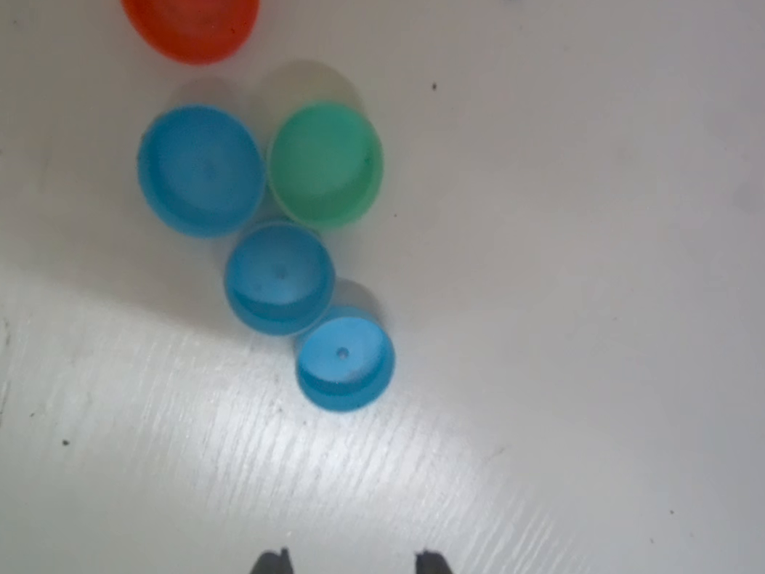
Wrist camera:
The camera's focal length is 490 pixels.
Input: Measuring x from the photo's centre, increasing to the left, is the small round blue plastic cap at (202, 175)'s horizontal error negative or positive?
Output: Positive.
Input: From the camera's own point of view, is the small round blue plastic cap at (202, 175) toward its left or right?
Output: Left.
